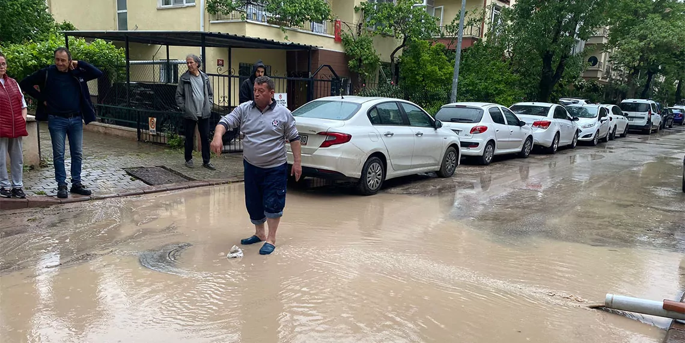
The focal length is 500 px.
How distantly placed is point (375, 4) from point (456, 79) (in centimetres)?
586

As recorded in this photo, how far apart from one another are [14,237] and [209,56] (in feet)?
40.0

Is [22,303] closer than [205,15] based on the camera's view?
Yes

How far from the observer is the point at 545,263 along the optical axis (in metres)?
5.23

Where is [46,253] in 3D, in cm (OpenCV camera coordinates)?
(-289, 80, 494)

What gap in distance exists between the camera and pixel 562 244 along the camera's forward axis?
5918 mm

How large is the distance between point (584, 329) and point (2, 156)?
22.1ft

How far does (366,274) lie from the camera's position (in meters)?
4.70

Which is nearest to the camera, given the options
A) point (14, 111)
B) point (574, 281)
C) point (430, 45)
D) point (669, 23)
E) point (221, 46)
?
point (574, 281)

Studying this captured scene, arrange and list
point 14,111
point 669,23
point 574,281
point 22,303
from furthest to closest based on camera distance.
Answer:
point 669,23 > point 14,111 > point 574,281 > point 22,303

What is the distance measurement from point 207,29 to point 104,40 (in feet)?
10.5

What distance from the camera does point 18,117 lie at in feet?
20.7

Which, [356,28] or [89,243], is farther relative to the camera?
[356,28]

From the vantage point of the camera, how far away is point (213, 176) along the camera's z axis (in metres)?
8.98

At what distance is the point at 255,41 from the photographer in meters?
11.6

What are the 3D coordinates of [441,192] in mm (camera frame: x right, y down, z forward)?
(1720, 369, 8734)

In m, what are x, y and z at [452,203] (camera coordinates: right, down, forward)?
(1.74, 0.50, 7.98)

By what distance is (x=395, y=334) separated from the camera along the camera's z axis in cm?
364

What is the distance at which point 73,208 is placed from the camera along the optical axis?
655 cm

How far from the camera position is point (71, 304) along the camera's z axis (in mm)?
3900

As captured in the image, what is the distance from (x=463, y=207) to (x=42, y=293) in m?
5.63

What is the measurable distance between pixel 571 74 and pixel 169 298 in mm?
24017
